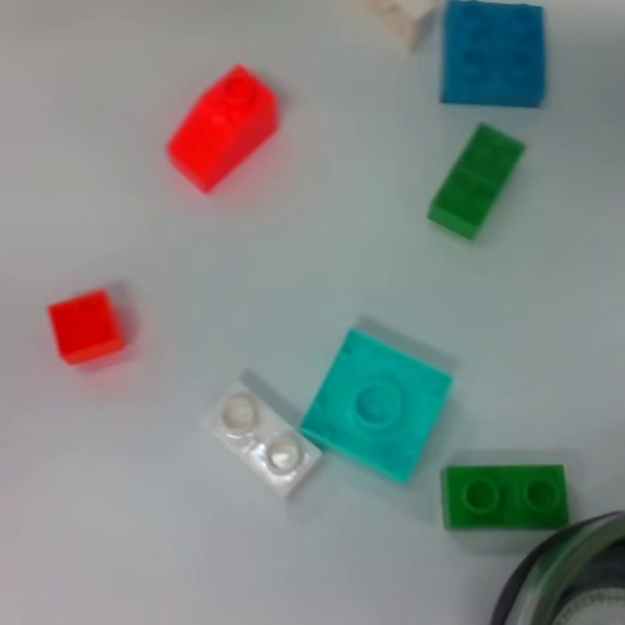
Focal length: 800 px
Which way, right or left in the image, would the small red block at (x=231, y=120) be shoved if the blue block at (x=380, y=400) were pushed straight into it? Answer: Left.
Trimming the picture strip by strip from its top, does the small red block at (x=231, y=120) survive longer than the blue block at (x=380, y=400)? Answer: No.
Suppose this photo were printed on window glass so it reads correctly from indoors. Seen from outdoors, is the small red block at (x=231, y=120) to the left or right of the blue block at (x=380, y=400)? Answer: Right.
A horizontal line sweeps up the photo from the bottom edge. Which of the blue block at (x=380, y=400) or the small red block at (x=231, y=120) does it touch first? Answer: The blue block.
